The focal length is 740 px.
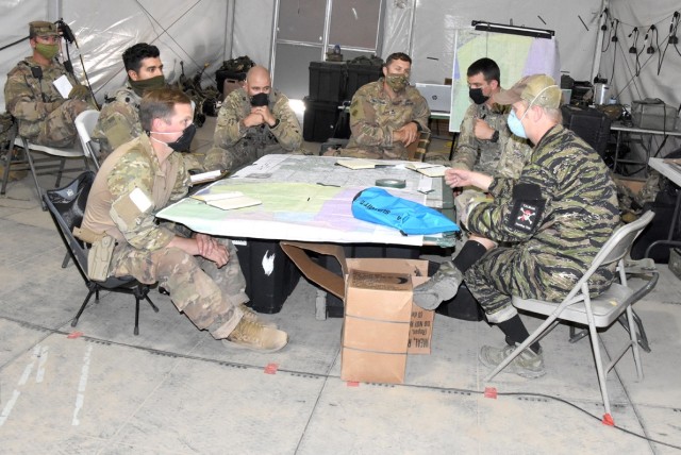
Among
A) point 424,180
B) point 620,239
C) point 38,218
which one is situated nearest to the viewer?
point 620,239

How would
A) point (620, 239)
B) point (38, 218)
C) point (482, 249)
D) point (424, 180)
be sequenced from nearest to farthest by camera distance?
point (620, 239), point (482, 249), point (424, 180), point (38, 218)

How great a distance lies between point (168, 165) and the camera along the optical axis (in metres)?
3.87

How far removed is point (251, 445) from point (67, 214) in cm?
178

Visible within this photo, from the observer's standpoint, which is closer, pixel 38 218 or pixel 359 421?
pixel 359 421

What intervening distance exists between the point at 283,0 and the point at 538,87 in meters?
9.56

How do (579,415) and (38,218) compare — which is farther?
(38,218)

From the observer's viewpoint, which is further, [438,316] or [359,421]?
[438,316]

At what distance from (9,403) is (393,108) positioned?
12.8 ft

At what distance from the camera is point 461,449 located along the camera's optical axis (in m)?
3.15

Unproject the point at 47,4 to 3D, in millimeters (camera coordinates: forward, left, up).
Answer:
(8258, 3275, 2490)

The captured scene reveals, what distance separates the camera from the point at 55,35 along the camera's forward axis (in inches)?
254

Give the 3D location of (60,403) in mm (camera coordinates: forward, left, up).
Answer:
(3314, 1257, -790)

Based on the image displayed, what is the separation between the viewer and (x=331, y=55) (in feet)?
35.8

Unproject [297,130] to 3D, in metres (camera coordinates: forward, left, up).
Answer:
(5.58, 0.33, 0.73)

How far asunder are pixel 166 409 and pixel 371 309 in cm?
104

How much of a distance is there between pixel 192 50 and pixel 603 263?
9309mm

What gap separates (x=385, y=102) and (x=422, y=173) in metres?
1.61

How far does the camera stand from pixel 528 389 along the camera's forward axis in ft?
12.1

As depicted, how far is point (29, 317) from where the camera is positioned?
4191 mm

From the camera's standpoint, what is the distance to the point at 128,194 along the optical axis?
3549 millimetres

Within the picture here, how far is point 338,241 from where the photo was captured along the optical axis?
340cm

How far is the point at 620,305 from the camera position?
11.5 ft
